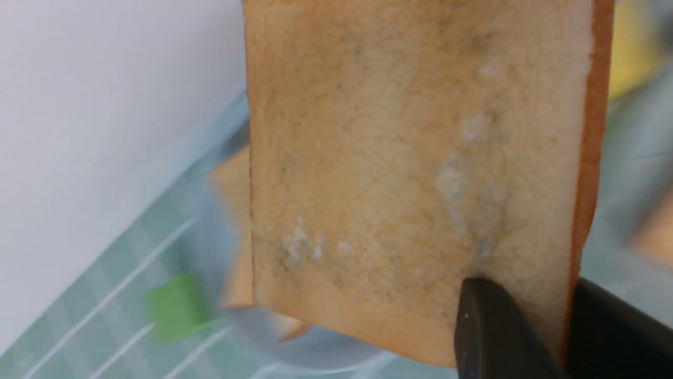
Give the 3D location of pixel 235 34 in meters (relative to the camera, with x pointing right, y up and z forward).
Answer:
(-0.063, 0.097, 0.287)

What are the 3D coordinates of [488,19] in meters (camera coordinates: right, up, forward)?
(0.033, 0.039, 0.105)

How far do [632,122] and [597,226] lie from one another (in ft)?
0.18

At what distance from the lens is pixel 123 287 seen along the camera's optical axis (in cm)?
35.6

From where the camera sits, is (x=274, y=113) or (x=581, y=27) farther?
(x=274, y=113)

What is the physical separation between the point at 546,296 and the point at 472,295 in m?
0.02

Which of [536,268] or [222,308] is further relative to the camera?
[222,308]

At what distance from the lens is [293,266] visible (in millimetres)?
142

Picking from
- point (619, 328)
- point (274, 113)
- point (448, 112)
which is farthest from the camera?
point (274, 113)

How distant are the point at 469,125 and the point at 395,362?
19.9 centimetres

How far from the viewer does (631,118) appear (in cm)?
23.3

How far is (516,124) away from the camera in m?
0.11

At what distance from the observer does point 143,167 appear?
0.33m

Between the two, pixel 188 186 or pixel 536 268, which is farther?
pixel 188 186

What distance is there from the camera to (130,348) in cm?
34.7

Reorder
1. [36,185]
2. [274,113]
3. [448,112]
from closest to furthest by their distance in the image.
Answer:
[448,112], [274,113], [36,185]

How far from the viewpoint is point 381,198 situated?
4.93 inches

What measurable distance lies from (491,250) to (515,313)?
0.075 feet

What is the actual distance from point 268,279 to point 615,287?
0.18m

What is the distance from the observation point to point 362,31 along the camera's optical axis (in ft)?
0.40

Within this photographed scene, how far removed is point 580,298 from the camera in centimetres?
10.4

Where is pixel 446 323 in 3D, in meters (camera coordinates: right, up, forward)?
(0.027, -0.033, 0.122)

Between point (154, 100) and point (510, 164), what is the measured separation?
0.797 feet
